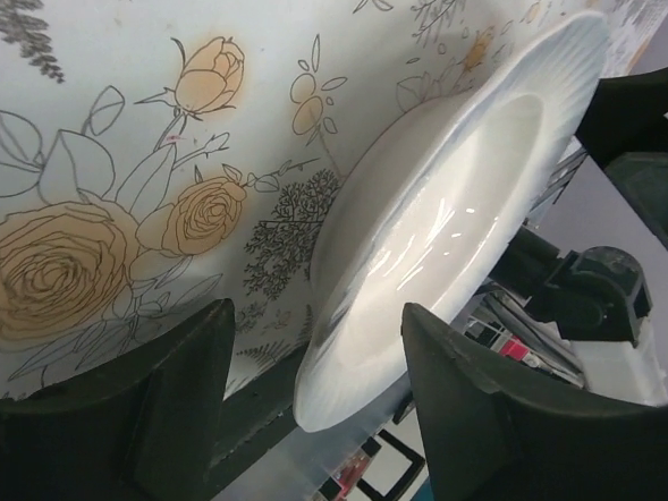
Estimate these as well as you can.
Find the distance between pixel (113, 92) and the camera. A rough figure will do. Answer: Somewhere near 85 millimeters.
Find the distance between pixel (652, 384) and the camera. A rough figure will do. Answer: Somewhere near 405 millimeters.
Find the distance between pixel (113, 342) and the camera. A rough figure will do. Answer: Somewhere near 126 millimeters.
